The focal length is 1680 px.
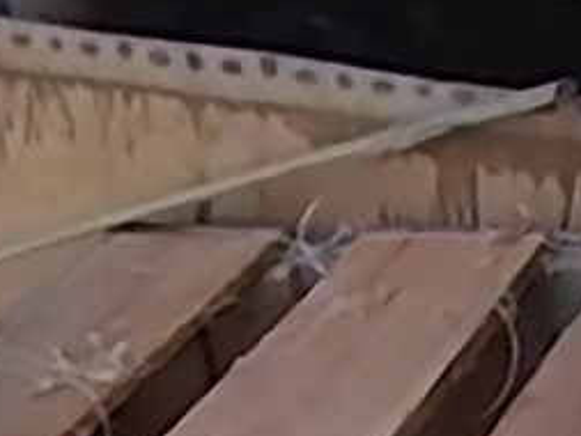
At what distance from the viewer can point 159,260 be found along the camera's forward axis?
0.754 metres

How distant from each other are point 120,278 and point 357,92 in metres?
0.131

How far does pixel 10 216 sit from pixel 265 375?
0.919ft

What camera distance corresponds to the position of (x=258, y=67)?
76.9 cm

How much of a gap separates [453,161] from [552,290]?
7.6cm

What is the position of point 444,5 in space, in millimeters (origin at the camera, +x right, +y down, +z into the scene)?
(134, -186, 1465)

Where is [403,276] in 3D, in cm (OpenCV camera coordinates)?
(4.6, 2.4, 69.7)

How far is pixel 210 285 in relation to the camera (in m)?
0.733

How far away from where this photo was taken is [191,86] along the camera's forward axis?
0.791 metres

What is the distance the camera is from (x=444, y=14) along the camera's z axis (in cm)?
147.3

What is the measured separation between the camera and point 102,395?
25.29 inches

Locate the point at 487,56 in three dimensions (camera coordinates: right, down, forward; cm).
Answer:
(17.4, -14.4, 148.3)

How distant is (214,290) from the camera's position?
2.395 feet

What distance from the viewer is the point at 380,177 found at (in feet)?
2.533

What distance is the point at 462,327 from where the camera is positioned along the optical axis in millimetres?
646

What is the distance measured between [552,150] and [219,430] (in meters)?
0.209
